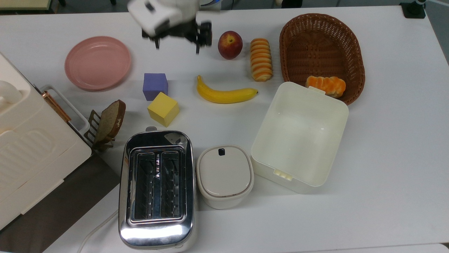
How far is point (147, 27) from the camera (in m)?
0.522
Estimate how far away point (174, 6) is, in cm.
52.0
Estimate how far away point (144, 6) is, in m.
0.523
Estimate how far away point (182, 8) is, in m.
0.529
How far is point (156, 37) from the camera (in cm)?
67.5
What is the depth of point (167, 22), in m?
0.543
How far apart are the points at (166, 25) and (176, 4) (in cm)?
8.3
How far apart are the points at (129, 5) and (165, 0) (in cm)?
6.6
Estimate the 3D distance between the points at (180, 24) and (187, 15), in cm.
3.2
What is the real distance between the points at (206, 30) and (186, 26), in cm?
5.2
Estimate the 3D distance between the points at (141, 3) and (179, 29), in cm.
9.4
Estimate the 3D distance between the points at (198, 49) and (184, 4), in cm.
19.2
